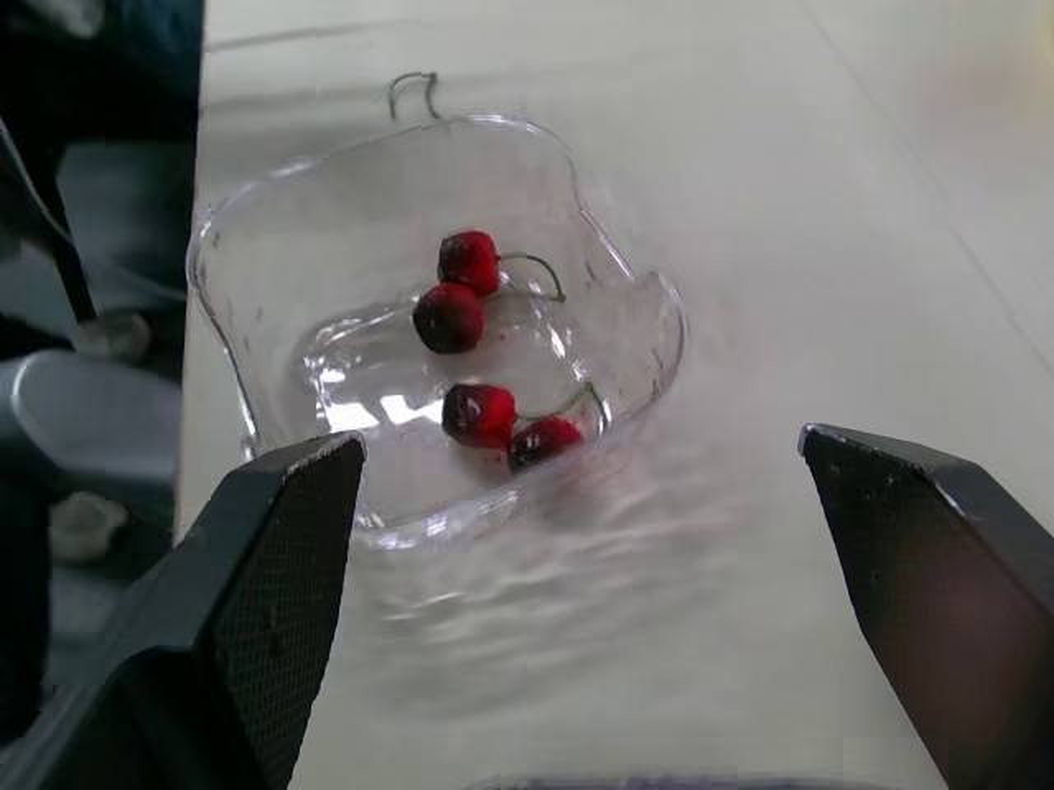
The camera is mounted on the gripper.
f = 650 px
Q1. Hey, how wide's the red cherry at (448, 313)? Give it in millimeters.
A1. 30 mm

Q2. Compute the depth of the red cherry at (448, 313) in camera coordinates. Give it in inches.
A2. 11.0 in

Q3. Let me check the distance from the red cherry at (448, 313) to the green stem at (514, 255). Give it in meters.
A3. 0.058 m

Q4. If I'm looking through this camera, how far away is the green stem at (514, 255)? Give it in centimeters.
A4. 31.8 cm

